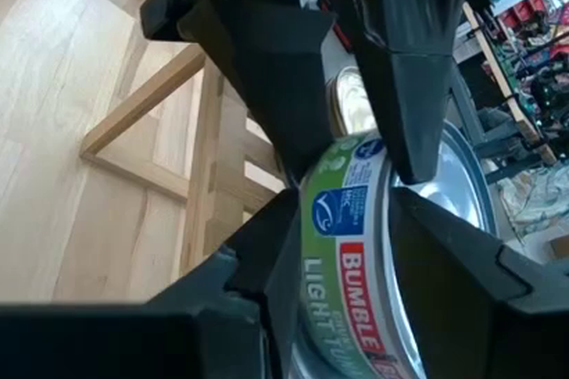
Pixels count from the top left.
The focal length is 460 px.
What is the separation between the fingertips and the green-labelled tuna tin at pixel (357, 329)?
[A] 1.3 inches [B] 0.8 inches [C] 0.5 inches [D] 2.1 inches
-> [A]
